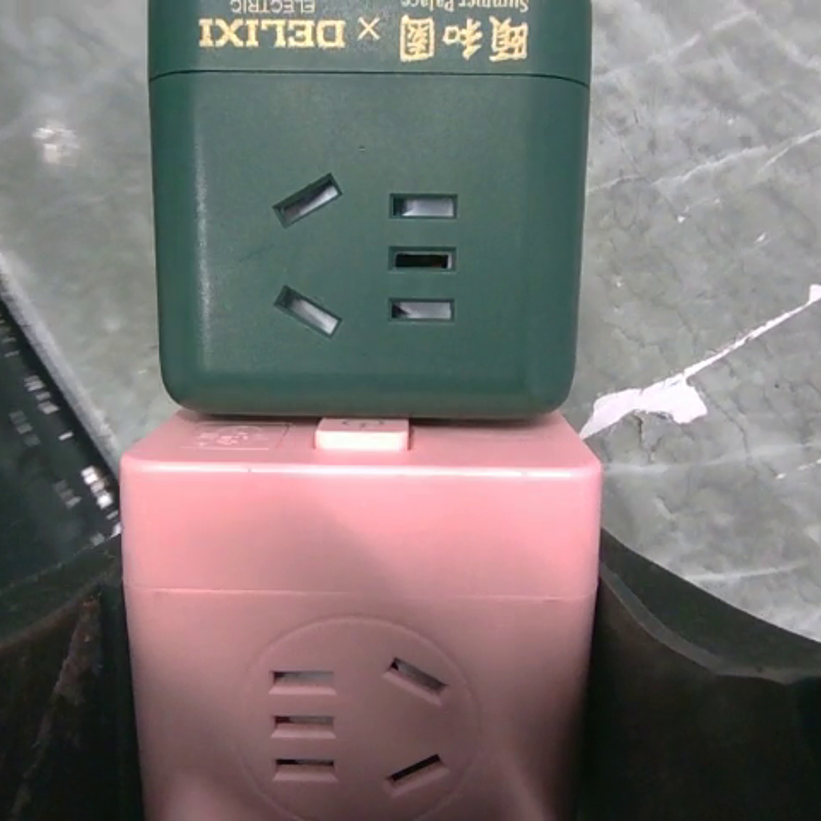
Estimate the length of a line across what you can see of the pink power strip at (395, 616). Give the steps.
True size ≈ 5.6 cm
Opposite edges: (129, 616), (592, 616)
Size in the image = 592 − 129 = 463 px
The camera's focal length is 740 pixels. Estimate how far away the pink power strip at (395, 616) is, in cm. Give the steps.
Distance from the camera = focal length × true size / size in the image = 740 × 5.6 / 463 = 9.0 cm
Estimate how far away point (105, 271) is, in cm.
19.1
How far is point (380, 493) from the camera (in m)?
0.09
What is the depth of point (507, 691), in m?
0.09
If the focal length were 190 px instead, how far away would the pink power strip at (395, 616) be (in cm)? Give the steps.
Distance from the camera = focal length × true size / size in the image = 190 × 5.6 / 463 = 2.3 cm
